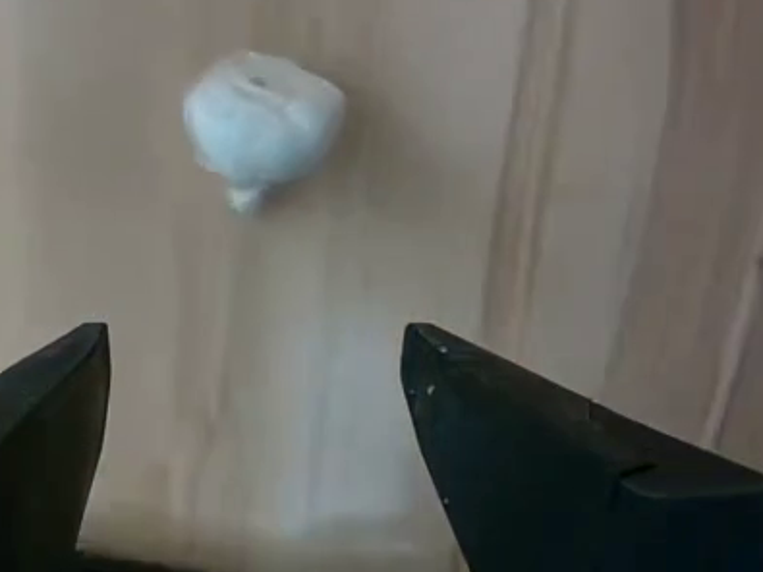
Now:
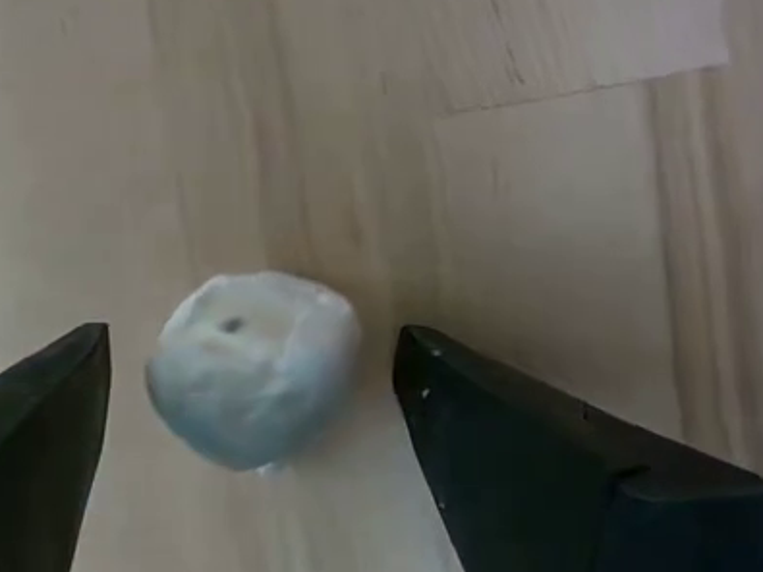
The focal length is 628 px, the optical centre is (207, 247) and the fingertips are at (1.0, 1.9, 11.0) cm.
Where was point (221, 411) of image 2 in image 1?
[241, 134]
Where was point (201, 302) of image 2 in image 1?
[236, 63]
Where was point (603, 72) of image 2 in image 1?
out of view
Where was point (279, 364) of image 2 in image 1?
[290, 114]
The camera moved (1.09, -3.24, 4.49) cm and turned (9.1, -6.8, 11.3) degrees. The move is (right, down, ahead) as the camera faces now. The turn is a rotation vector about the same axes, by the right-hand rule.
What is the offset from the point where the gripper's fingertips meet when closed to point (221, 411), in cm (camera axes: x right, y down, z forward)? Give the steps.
Same point in image 1: (241, 134)
Lens distortion: small
Without the rotation = (241, 134) rotated by (-9.1, 6.8, -11.3) degrees = (302, 222)
Shift in y = 222 - 411 = -189 px
Pixels from centre = 222 - 247 = -25 px
Depth = (focal length * move down - pixels from centre * move ahead) / shift = (628 * (-3.24) - (-25) * 4.49) / (-189) = (-2034.72 - (-112.25)) / (-189) = -1922.47 / (-189) = 10.2 cm
Right of the camera = (x - centre x) * depth / focal length = (221 - 207) * 10.2 / 628 = 0.2 cm
Down from the camera = (y - centre y) * depth / focal length = (411 - 247) * 10.2 / 628 = 2.7 cm
Offset = (right, down, depth) - fingertips = (0.2, 2.7, 10.2) - (1.0, 1.9, 11.0) = (-0.8, 0.8, -0.8) cm
Would closing now pinch that exact spot? yes
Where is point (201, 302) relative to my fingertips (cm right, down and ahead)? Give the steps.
Same point in image 1: (236, 63)
Lens distortion: small
Without the rotation = (236, 63) rotated by (-9.1, 6.8, -11.3) degrees = (283, 156)
Shift in y = 156 - 302 = -146 px
Pixels from centre = 156 - 247 = -91 px
Depth = (focal length * move down - pixels from centre * move ahead) / shift = (628 * (-3.24) - (-91) * 4.49) / (-146) = (-2034.72 - (-408.59)) / (-146) = -1626.13 / (-146) = 11.1 cm
Right of the camera = (x - centre x) * depth / focal length = (201 - 207) * 11.1 / 628 = -0.1 cm
Down from the camera = (y - centre y) * depth / focal length = (302 - 247) * 11.1 / 628 = 1.0 cm
Offset = (right, down, depth) - fingertips = (-0.1, 1.0, 11.1) - (1.0, 1.9, 11.0) = (-1.1, -0.9, 0.1) cm
Would closing now pinch that exact spot? yes
